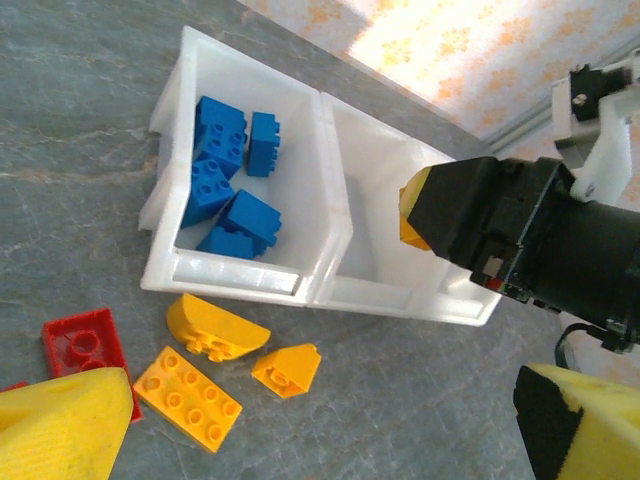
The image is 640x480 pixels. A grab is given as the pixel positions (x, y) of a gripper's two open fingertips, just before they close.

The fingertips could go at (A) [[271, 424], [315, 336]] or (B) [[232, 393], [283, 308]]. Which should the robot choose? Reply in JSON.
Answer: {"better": "A", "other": "blocked"}

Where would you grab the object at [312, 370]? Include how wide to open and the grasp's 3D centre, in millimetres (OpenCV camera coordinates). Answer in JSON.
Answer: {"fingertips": [[271, 337], [295, 409]], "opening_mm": 54, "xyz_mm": [-23, 96, 286]}

